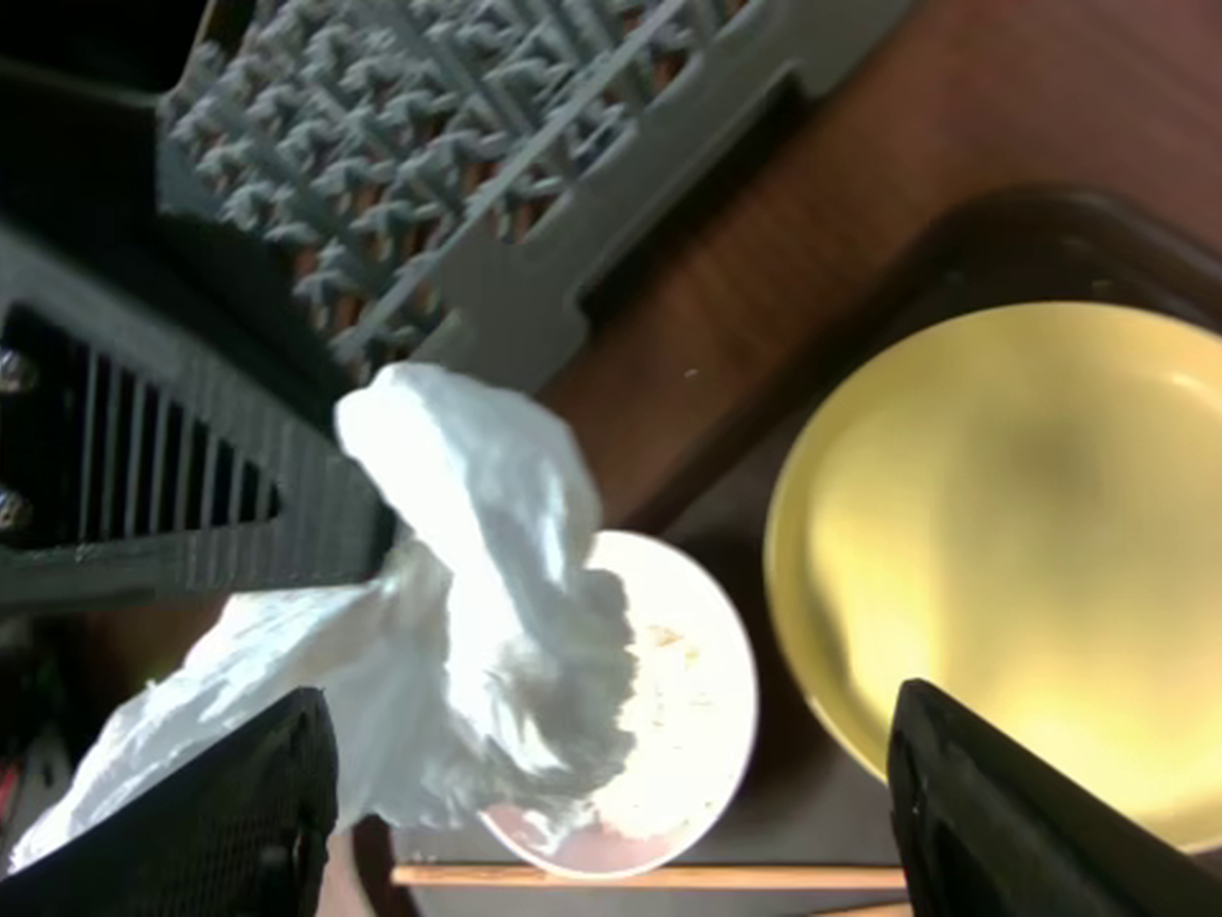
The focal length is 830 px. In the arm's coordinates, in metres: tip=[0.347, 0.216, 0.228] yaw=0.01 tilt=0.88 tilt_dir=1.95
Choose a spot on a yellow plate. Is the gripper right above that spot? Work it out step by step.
Yellow plate: pixel (1088, 533)
Where the gripper would land: (859, 772)
Error right in the image ≈ 0.086 m
Error up in the image ≈ 0.077 m
Image right, in the arm's axes = (cos(yaw), sin(yaw)) = (cos(0.01), sin(0.01)) = (1.000, 0.010)
Image up, in the arm's axes = (-sin(yaw), cos(yaw)) = (-0.010, 1.000)
Move = error right * image right + error up * image up = 0.086 * (1.000, 0.010) + 0.077 * (-0.010, 1.000) = (0.085, 0.078) m
Target = tip + move = (0.347, 0.216) + (0.085, 0.078) = (0.432, 0.294) m
Length of the move = sqrt(0.085^2 + 0.078^2) = 0.115 m
Lined up (within 0.02 m)? 0.115 >= 0.02, so no
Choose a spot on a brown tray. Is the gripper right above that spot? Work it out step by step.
Brown tray: pixel (1029, 245)
Where the gripper would land: (859, 772)
Error right in the image ≈ 0.088 m
Error up in the image ≈ 0.195 m
Image right, in the arm's axes = (cos(yaw), sin(yaw)) = (cos(0.01), sin(0.01)) = (1.000, 0.010)
Image up, in the arm's axes = (-sin(yaw), cos(yaw)) = (-0.010, 1.000)
Move = error right * image right + error up * image up = 0.088 * (1.000, 0.010) + 0.195 * (-0.010, 1.000) = (0.086, 0.196) m
Target = tip + move = (0.347, 0.216) + (0.086, 0.196) = (0.433, 0.412) m
Length of the move = sqrt(0.086^2 + 0.196^2) = 0.214 m
Lined up (within 0.02 m)? 0.214 >= 0.02, so no
